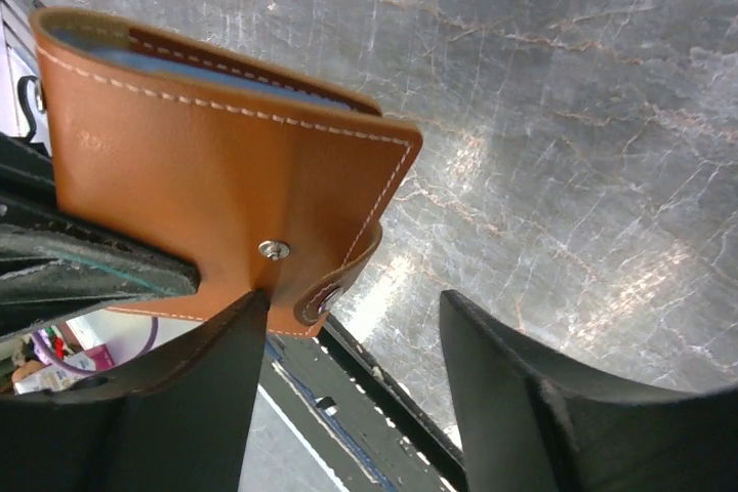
[request] If the metal stud near (273, 248) were slid to the wallet near (239, 163), which way would it move in the image, down or up?
[reply] Up.
[request] Lateral alignment with the wallet near (239, 163): which direction should the gripper move?
[reply] Left.
[request] Are the fingers to the right of the metal stud near (273, 248)? (yes/no)
[reply] Yes.
